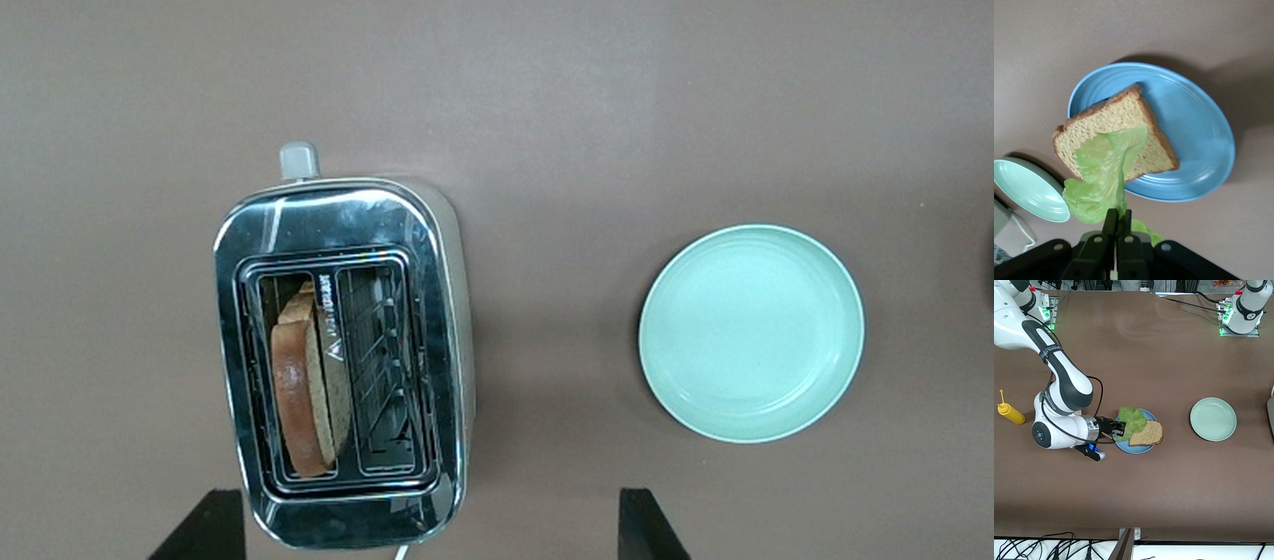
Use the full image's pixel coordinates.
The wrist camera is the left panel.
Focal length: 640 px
Q1. am i left of the toaster at <347, 362>
Yes or no?
A1. No

Q2. After a 500 millimetres push forward along its pointing axis, is the end effector still shy of the toaster at <347, 362>? Yes or no?
A2. No

